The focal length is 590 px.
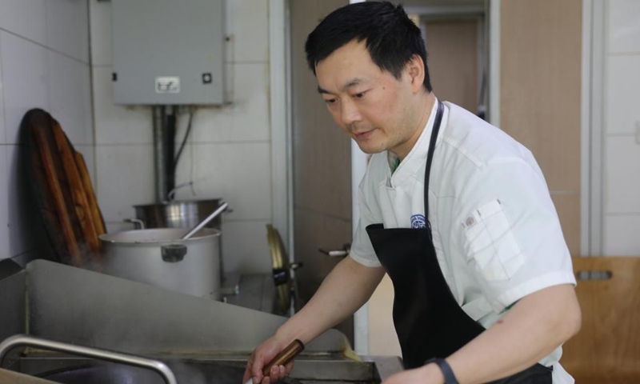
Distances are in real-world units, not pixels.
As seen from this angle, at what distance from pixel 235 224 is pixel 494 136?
1.81m

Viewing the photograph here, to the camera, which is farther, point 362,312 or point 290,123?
point 290,123

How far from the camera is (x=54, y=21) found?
2.14 m

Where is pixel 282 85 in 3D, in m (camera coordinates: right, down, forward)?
(-0.17, -0.48, 2.64)

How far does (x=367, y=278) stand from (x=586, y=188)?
170 cm

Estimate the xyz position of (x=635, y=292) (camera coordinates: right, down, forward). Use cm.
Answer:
(134, 43, 252)

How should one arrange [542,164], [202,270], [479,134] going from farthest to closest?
[542,164], [202,270], [479,134]

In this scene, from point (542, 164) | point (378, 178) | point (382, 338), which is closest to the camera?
point (378, 178)

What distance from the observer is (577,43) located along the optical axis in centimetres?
252

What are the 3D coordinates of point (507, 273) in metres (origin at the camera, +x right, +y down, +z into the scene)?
(0.26, 0.11, 0.83)

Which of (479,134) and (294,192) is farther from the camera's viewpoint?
(294,192)

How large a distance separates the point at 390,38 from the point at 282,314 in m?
1.41

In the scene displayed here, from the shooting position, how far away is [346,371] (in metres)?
1.29

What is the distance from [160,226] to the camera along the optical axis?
7.29 feet

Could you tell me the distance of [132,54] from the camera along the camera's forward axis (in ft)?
7.89

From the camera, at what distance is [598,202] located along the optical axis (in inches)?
102

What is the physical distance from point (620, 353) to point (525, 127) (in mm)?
1037

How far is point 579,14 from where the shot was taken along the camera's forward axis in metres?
2.50

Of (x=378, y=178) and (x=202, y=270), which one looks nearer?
(x=378, y=178)

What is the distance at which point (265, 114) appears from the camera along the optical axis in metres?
2.63

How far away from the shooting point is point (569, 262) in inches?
33.5

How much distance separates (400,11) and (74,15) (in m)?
1.76

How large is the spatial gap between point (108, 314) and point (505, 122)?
182 centimetres
